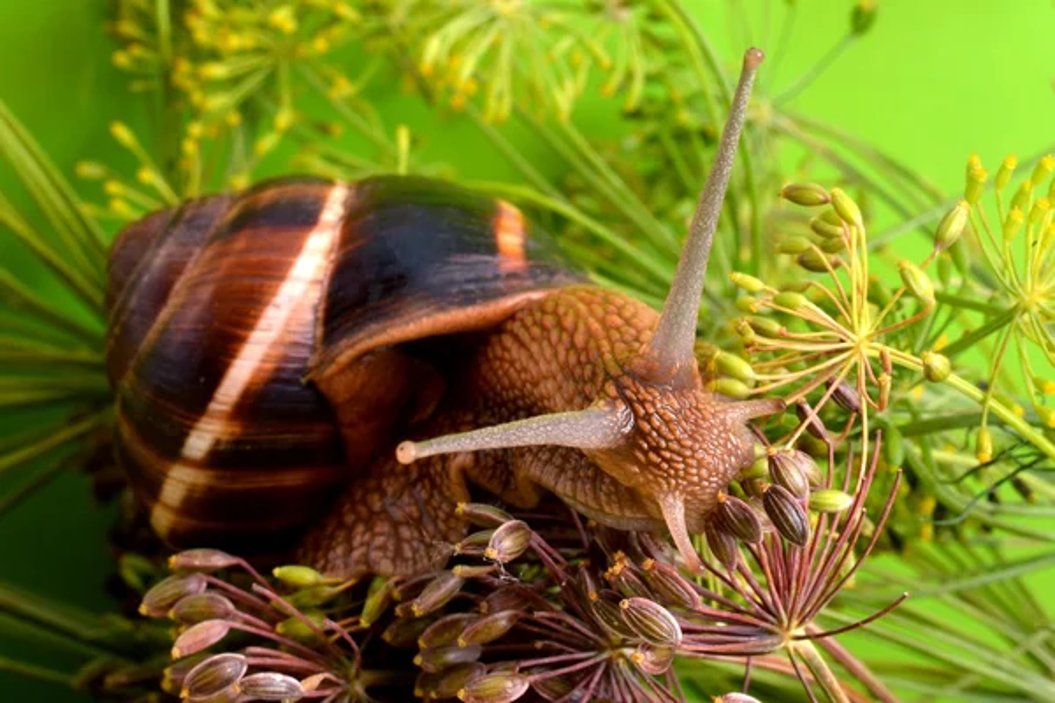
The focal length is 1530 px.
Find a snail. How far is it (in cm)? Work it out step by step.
Location: (403, 371)
Opposite edges: (108, 361), (778, 403)
Size in pixels = sqrt((778 - 108)**2 + (403 - 361)**2) = 671 px
Actual size ~ 4.5 cm
Depth = focal length * actual size / size in pixels = 1530 * 4.5 / 671 = 10.3 cm
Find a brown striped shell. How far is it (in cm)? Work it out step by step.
Location: (294, 340)
Opposite edges: (122, 463), (502, 202)
Size in pixels = sqrt((502 - 122)**2 + (463 - 202)**2) = 461 px
Actual size ~ 3.1 cm
Depth = focal length * actual size / size in pixels = 1530 * 3.1 / 461 = 10.3 cm
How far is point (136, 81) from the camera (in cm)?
13.6
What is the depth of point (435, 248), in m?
0.102
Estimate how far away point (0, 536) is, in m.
0.132
